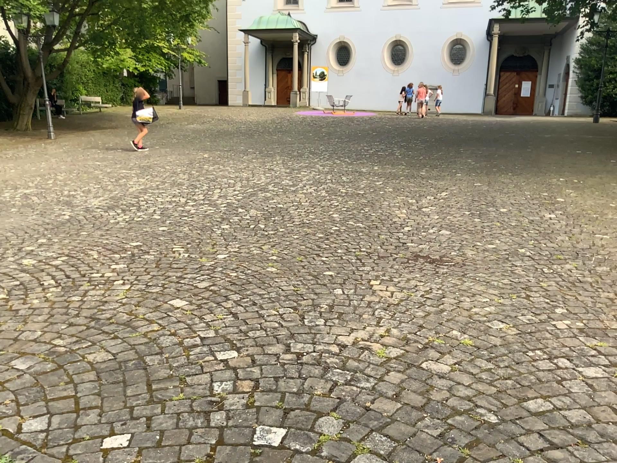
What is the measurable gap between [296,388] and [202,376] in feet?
1.29

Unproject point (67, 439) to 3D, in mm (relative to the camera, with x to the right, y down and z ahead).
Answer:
(-755, 663, 1642)

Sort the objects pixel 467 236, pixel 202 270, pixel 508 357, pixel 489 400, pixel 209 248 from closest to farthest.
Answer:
pixel 489 400
pixel 508 357
pixel 202 270
pixel 209 248
pixel 467 236

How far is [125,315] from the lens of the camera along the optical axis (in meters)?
2.75

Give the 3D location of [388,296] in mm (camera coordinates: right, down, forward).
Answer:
(525, 402, 3182)

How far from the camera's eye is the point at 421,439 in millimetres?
1704

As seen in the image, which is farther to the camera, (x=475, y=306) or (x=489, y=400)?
(x=475, y=306)

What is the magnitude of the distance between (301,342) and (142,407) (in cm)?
84

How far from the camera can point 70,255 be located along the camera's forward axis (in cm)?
393

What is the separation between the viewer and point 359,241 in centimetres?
458

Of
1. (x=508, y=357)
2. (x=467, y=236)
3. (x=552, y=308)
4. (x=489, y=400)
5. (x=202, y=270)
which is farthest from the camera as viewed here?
(x=467, y=236)

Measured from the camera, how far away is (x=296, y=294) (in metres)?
3.19

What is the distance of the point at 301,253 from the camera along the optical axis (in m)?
4.16

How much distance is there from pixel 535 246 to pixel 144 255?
3.34 metres

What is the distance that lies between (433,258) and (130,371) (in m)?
2.69

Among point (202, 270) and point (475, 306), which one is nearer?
point (475, 306)

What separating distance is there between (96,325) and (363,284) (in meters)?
1.67

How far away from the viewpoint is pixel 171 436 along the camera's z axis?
66.3 inches

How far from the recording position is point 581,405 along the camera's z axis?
6.39 ft

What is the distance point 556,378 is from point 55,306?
2564mm

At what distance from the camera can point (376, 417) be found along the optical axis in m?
1.84

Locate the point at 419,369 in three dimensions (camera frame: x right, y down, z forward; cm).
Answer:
(50, 60, 223)
